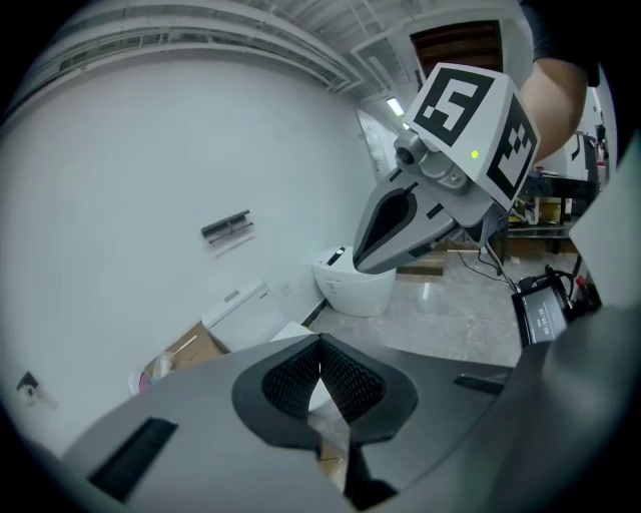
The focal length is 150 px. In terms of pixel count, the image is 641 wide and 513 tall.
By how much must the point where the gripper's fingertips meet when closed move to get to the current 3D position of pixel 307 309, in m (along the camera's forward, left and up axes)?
(1.229, 0.118, -0.417)

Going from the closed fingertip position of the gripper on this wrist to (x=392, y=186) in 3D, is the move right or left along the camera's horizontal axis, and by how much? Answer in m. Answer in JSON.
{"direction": "right", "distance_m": 0.065}

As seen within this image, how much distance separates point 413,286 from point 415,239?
4.839ft

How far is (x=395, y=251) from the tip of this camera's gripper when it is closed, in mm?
82

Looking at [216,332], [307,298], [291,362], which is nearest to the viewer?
[291,362]

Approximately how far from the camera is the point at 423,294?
46.44 inches

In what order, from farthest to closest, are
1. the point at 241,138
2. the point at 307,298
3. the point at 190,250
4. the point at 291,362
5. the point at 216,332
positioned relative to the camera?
the point at 307,298
the point at 241,138
the point at 190,250
the point at 216,332
the point at 291,362

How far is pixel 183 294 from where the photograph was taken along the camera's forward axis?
652mm

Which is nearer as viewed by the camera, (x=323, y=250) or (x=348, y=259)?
(x=348, y=259)

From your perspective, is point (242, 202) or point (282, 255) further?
point (282, 255)

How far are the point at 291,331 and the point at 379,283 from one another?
2.117ft

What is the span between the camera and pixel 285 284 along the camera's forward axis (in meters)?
1.161

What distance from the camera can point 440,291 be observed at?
1119 mm

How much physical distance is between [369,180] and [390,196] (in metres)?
2.604

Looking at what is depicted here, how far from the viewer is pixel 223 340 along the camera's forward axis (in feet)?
1.962

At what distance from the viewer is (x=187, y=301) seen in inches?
26.23

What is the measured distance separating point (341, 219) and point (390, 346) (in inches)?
52.40

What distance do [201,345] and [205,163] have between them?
99.8cm

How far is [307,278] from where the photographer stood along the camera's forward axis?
1334 millimetres

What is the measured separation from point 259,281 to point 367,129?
3.359m

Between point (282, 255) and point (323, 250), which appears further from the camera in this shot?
point (323, 250)

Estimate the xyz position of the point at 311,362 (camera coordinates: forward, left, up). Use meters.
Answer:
(0.091, 0.005, -0.071)

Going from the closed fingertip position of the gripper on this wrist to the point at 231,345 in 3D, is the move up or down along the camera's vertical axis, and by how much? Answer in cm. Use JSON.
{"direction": "down", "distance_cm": 37.7}

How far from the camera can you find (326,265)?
117.6cm

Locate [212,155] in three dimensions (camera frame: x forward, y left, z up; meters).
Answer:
(0.723, 0.668, 0.636)

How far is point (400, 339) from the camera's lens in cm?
91.9

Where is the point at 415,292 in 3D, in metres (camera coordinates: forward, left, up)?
(1.240, -0.870, -0.316)
